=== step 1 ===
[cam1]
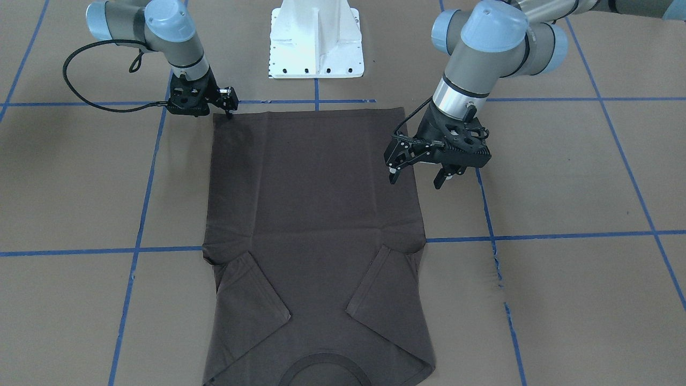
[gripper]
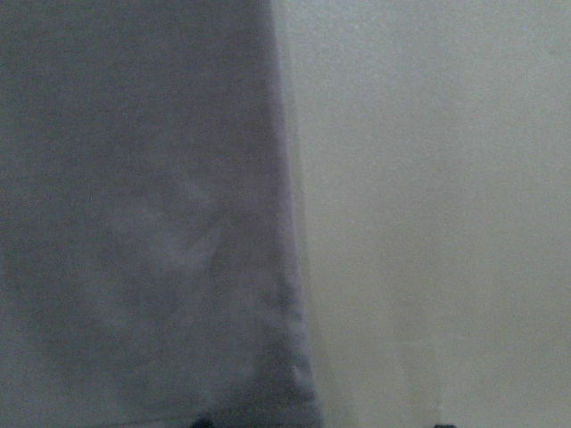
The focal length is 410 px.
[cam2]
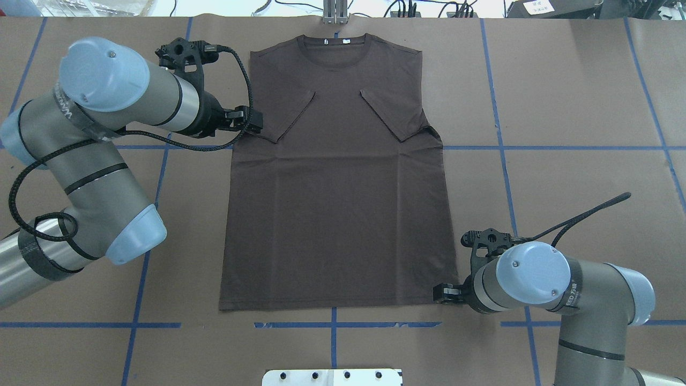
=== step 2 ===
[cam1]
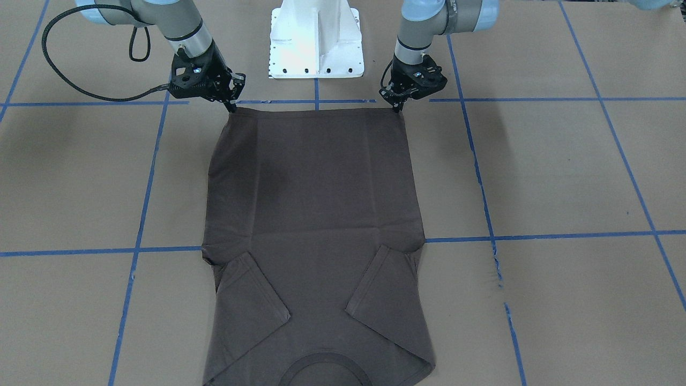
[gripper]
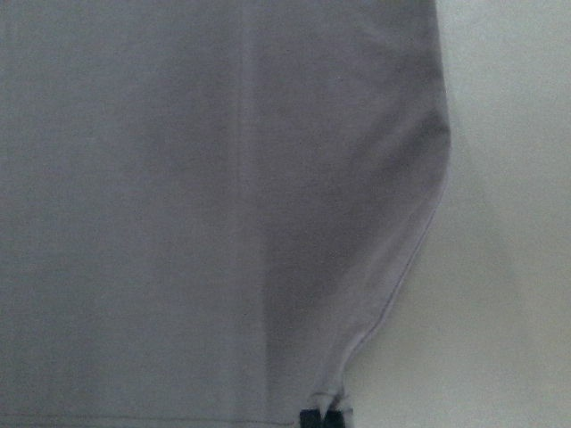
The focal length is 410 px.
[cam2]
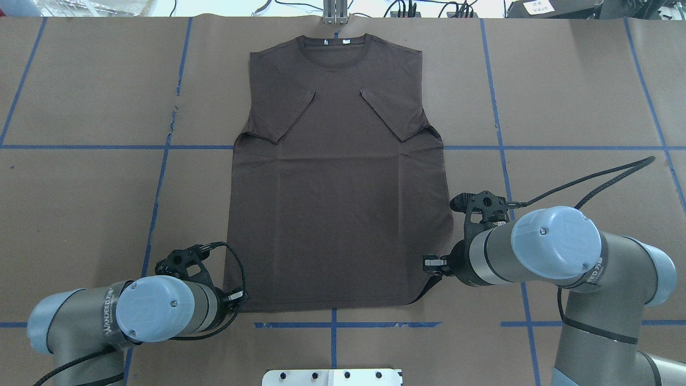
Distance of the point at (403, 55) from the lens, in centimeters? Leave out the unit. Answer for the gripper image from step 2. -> 23.8
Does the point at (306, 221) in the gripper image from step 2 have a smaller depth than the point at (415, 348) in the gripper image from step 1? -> Nope
